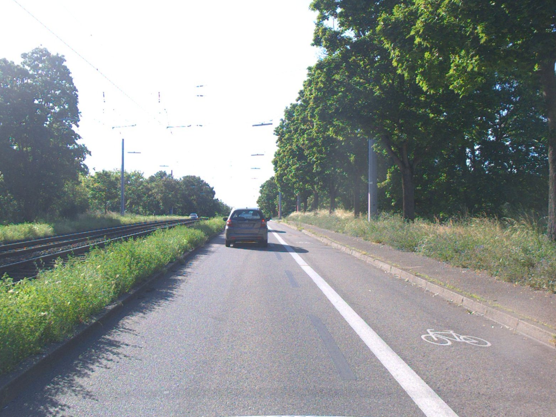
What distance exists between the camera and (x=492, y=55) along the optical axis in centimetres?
1061

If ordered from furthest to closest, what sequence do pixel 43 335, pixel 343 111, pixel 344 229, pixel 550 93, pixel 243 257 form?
pixel 344 229 → pixel 343 111 → pixel 243 257 → pixel 550 93 → pixel 43 335

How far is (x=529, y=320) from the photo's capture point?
7.66 m

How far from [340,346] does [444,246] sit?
9641 millimetres

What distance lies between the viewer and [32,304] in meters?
5.69

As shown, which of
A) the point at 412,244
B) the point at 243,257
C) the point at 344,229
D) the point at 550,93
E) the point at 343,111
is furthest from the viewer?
the point at 344,229

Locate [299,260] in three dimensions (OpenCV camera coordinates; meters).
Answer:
(0.61, 1.45, 16.78)

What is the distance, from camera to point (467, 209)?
32.4 metres

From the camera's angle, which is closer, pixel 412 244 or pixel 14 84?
pixel 412 244

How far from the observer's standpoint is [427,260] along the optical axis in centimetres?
1564

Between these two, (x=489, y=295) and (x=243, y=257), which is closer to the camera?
(x=489, y=295)

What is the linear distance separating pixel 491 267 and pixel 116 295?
26.7 ft

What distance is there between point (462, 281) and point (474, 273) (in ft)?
4.23

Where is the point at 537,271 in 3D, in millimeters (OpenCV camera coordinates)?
(4783, 1101, 10682)

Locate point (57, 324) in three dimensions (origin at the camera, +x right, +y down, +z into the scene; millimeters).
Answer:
(-2314, 1167, 5988)

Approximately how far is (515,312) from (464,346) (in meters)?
1.95

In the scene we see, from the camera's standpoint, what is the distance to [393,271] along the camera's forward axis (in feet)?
47.9

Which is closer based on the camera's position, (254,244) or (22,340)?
(22,340)

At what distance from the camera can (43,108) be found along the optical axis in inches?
1671

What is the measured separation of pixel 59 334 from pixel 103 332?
1093mm

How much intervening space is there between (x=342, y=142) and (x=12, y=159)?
24.3 m

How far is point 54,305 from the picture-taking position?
20.4 ft

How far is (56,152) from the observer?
1898 inches
